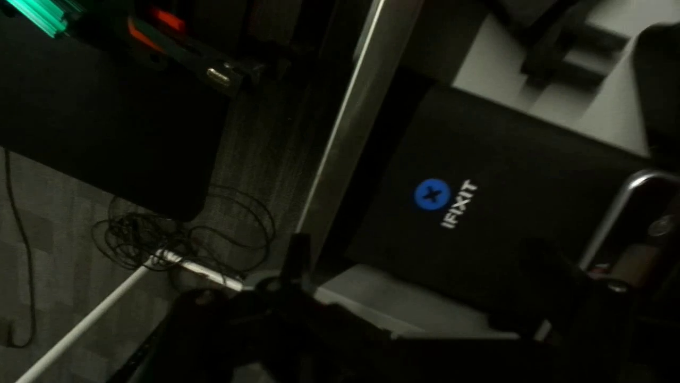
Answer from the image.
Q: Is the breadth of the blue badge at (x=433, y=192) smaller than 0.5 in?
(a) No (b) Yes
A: a
